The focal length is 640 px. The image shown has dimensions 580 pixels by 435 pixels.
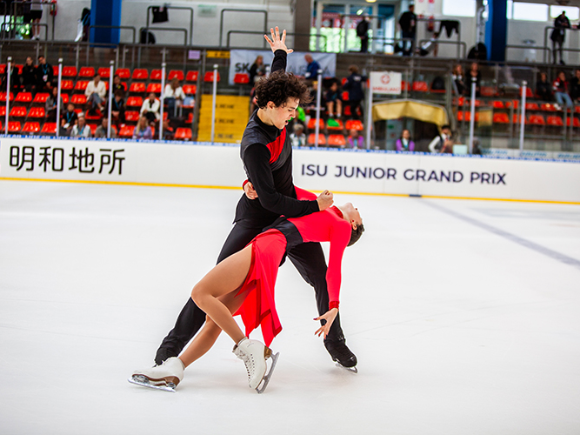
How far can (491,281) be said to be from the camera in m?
5.32

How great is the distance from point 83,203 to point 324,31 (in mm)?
12907

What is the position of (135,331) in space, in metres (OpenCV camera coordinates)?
(-0.85, 0.62, 3.52)

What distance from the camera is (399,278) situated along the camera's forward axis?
5.24 m

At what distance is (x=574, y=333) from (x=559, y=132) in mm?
9418

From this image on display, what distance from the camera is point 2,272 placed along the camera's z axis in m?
4.80

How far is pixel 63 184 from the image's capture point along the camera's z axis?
12.0m

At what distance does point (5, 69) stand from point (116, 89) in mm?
2366

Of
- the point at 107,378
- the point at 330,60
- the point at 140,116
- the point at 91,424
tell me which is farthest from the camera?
the point at 330,60

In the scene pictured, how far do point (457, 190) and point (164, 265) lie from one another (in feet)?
28.2

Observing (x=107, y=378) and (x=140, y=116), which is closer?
(x=107, y=378)

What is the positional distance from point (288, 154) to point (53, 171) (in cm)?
1082

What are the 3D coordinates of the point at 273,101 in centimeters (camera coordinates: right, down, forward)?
(-7, -47, 261)

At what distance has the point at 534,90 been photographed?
12801 millimetres

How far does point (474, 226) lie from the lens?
8678 mm

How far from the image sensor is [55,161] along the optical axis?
41.3ft

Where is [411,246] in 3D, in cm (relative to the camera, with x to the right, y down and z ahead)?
(129, 31, 680)

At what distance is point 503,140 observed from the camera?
1243 cm

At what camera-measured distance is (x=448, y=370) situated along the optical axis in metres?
3.12

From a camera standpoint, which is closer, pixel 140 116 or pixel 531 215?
pixel 531 215

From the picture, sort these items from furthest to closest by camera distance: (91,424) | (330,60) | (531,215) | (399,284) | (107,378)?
1. (330,60)
2. (531,215)
3. (399,284)
4. (107,378)
5. (91,424)

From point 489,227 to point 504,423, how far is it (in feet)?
21.3

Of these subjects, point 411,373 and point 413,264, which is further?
point 413,264
